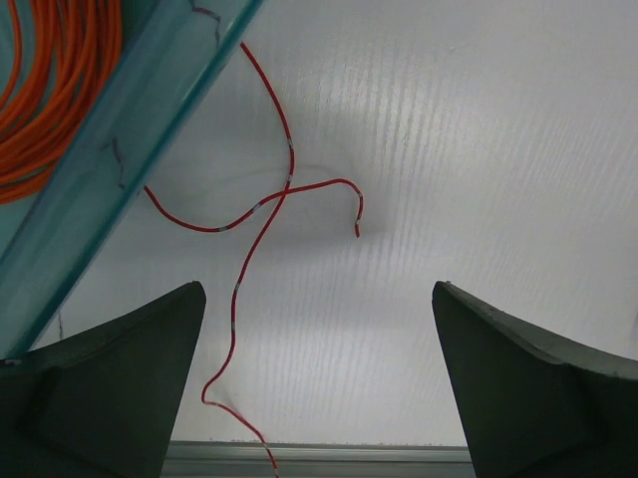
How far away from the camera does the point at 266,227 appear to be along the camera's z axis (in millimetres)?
172

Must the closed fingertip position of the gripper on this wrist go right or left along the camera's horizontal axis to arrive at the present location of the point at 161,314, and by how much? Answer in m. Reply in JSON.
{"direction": "left", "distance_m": 0.040}

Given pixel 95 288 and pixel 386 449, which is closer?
pixel 95 288

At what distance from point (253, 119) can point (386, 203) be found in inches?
2.61

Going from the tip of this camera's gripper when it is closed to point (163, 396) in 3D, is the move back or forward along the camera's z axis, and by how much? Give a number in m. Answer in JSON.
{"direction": "back", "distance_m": 0.036}

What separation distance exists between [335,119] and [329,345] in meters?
0.11

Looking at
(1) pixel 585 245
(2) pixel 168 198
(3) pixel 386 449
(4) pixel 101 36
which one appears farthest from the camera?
(3) pixel 386 449

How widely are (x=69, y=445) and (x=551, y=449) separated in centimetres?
9.0

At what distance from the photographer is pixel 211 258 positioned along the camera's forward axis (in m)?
0.18

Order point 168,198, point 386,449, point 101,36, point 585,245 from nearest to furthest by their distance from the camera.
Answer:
1. point 101,36
2. point 168,198
3. point 585,245
4. point 386,449

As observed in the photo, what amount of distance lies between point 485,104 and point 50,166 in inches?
6.85

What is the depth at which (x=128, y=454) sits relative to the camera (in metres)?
0.09

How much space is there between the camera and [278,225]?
0.565 feet

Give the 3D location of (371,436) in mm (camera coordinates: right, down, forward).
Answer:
(37, 110, 229)

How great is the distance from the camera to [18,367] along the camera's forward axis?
72 mm

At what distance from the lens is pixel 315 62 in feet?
0.48

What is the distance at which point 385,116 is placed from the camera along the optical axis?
15.6 centimetres

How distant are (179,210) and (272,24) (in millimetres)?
82

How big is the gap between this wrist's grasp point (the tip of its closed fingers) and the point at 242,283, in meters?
0.04

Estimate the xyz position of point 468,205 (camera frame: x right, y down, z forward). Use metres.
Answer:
(0.072, -0.020, 0.174)

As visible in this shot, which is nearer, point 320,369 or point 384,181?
point 384,181

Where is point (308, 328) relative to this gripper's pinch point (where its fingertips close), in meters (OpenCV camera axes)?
(0.002, 0.022, 0.045)

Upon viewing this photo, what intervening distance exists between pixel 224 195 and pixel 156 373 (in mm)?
81

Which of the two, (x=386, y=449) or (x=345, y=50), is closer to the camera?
(x=345, y=50)

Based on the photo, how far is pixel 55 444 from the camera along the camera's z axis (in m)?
0.07

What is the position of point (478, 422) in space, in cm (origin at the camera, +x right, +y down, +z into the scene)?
(4.7, 4.7, 10.5)

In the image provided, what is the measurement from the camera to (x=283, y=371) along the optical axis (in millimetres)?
205
